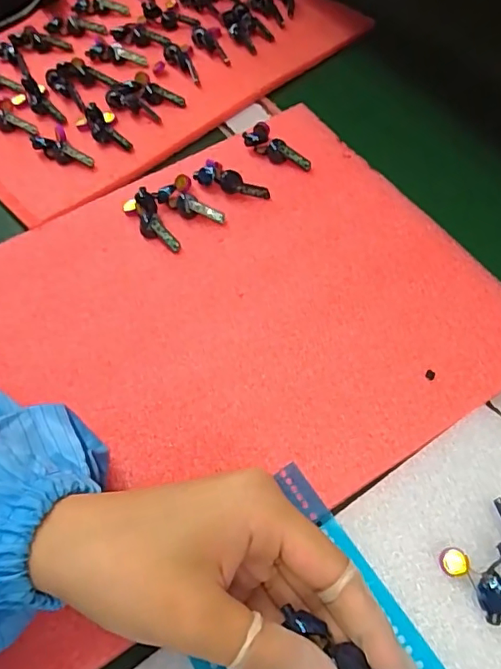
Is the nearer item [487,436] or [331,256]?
[487,436]

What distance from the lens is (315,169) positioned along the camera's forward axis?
37.4 cm

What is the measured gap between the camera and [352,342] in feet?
0.975

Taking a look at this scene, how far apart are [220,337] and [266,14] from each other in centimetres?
34.7

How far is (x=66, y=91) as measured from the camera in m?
0.450

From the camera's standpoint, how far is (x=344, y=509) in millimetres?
248

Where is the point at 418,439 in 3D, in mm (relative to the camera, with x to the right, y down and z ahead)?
(86, 53, 262)

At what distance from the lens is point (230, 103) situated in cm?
42.3

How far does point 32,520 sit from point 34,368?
0.144m

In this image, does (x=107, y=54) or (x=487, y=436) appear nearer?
(x=487, y=436)

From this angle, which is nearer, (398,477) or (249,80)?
(398,477)

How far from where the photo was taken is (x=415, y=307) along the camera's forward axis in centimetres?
30.3

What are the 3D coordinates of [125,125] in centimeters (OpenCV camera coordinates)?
(-9.8, -16.6, 43.3)

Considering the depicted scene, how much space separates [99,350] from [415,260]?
0.649ft

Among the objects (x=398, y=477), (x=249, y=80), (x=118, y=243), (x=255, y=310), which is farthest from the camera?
(x=249, y=80)

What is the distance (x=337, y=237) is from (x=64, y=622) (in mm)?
257

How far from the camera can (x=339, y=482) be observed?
0.255 metres

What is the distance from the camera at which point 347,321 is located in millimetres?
305

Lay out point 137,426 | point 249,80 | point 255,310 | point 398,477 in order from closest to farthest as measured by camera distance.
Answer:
1. point 398,477
2. point 137,426
3. point 255,310
4. point 249,80

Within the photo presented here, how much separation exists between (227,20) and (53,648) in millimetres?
484

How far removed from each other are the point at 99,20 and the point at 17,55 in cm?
9.1

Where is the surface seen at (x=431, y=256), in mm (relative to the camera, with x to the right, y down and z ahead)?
(113, -48, 321)

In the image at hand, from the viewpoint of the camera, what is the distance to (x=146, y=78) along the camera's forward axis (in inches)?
17.29
